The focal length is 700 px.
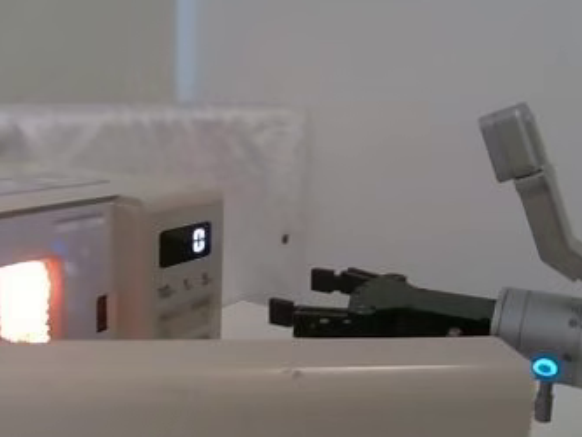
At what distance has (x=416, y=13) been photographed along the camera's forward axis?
101.4cm

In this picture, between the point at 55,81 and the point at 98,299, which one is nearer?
the point at 98,299

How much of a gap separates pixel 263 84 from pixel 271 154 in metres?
0.138

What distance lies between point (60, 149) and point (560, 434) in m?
0.573

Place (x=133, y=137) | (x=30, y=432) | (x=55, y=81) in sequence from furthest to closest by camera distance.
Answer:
(x=55, y=81), (x=133, y=137), (x=30, y=432)

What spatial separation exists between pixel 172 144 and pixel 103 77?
18.7 cm

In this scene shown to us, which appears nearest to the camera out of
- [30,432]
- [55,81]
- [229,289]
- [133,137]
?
[30,432]

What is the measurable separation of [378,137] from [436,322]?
2.103 feet

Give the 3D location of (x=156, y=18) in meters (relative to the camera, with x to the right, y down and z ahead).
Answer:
(-0.206, -0.305, 1.059)

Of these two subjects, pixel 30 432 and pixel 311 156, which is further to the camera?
pixel 311 156

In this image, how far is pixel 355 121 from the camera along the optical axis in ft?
3.539

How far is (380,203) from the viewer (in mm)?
1084

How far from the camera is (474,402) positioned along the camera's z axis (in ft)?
0.584

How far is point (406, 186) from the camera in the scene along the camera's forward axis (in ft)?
3.483

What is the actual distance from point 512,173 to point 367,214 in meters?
0.667

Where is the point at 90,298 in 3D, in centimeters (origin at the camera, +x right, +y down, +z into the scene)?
(-12.0, 4.7, 40.2)

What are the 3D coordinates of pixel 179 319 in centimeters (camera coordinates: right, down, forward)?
(-7.3, 6.6, 44.6)

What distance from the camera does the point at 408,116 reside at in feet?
3.426

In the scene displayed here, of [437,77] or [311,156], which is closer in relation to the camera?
[437,77]

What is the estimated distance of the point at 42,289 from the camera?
37.7 centimetres

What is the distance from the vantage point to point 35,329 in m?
0.377

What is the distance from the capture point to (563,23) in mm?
925

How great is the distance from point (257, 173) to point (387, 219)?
0.699 feet
